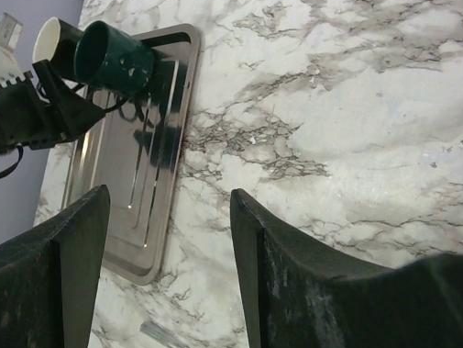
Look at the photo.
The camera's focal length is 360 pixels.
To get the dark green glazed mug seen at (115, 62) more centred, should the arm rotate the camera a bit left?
yes

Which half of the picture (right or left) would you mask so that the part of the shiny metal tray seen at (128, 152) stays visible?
right

